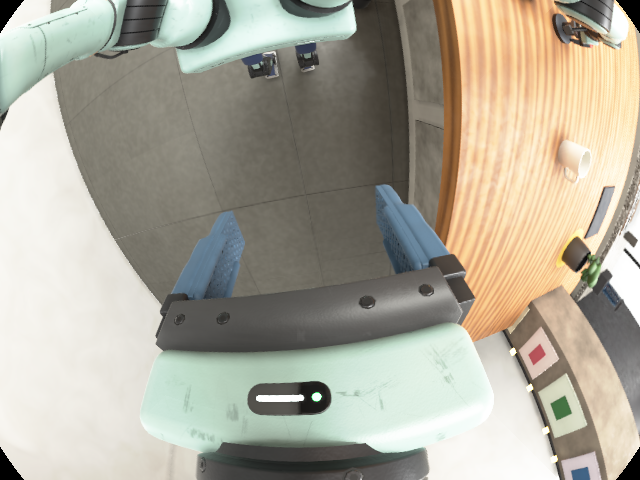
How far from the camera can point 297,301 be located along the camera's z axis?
6.5 centimetres

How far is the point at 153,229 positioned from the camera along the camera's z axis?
156.0 cm

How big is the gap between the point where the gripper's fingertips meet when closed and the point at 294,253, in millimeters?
1650

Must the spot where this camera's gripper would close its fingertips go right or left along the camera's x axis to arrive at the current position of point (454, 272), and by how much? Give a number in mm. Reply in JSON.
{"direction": "right", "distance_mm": 59}

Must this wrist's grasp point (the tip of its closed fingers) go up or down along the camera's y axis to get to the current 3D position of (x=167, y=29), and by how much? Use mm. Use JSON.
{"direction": "up", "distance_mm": 328}

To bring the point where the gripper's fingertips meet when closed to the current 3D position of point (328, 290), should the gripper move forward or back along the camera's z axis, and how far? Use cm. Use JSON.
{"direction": "back", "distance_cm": 8.5}

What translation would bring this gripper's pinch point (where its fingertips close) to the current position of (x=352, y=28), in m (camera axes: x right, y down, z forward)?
(0.074, -0.400, 0.161)

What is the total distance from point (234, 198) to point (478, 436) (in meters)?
2.963

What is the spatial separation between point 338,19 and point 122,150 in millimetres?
1714

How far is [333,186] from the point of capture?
1.475m

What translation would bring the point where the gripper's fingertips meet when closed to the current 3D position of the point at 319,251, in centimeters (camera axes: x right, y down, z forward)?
(0.6, 10.6, 163.7)

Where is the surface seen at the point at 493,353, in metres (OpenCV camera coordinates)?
(1.942, 1.270, 1.832)

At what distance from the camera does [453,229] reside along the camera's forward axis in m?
0.576

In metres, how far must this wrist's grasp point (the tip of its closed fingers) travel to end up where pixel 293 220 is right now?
1.473

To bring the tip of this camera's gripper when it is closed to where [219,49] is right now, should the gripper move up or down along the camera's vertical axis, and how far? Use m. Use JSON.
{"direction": "up", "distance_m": 0.365}

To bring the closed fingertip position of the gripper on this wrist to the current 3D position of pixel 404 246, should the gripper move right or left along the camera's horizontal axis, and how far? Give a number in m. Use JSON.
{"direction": "right", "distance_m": 0.046}

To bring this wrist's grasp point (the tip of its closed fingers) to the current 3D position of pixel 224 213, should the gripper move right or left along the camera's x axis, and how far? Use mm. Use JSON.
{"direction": "left", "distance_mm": 54}

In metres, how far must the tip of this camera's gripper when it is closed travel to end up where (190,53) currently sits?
0.475

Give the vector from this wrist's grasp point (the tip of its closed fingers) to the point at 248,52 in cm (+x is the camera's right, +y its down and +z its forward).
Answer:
(-13.8, -37.0, 19.5)

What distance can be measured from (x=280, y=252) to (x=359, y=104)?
1202 mm
